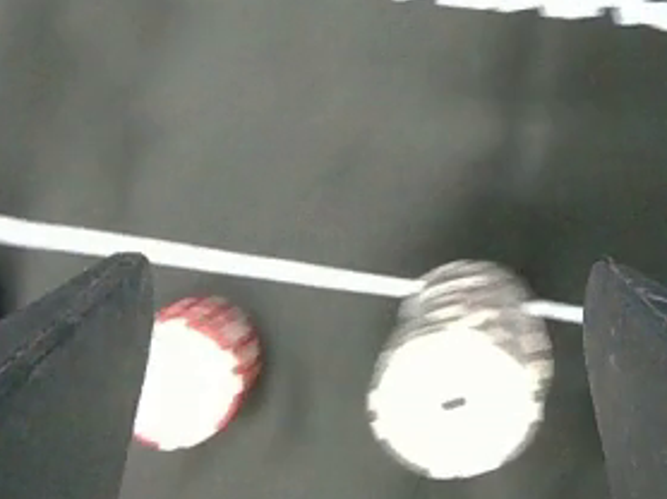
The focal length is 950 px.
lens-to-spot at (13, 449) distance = 96 mm
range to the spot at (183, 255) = 324 mm
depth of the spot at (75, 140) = 321 mm
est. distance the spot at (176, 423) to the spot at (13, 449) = 212 mm
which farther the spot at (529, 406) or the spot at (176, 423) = The spot at (176, 423)
